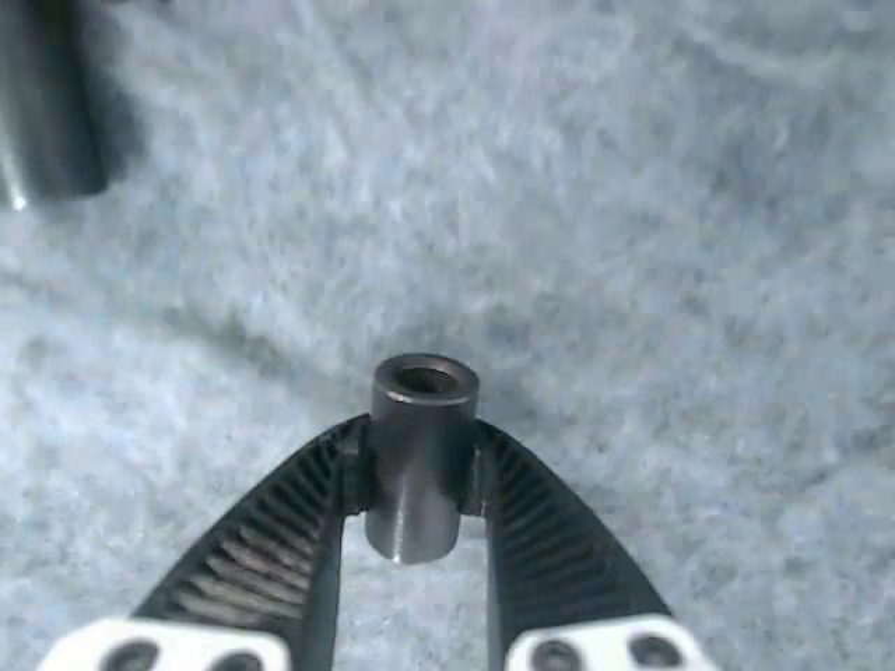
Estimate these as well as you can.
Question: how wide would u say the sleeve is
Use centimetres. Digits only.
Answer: 1.8

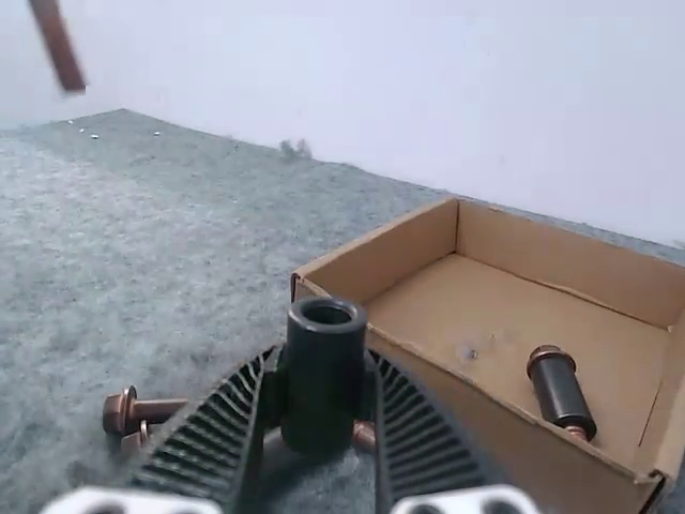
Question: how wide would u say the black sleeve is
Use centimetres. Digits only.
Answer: 1.9

